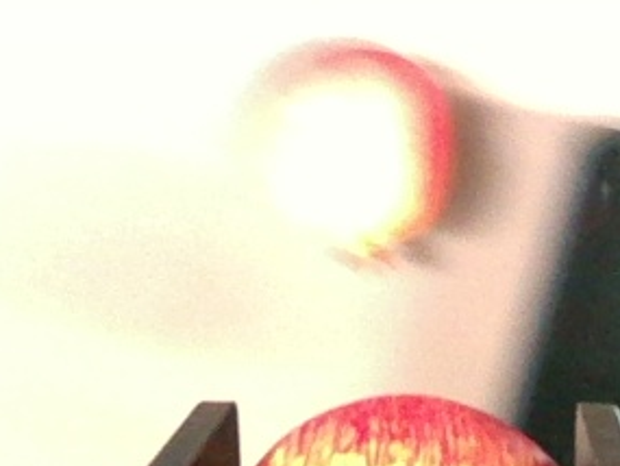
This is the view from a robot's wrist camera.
camera to the pomegranate at <353, 146> distance pls
Answer in centimetres. 29.5 centimetres
I'm trying to tell which is farther from the camera, the point at <555, 266> or the point at <98, 99>. The point at <98, 99>
Assess if the point at <588, 86> is at a larger distance from the camera than the point at <53, 356>. No
Are the camera and the point at <179, 393> separated by more than 75 centimetres? No
I'm checking: the point at <270, 277> further than 30 centimetres from the camera? Yes
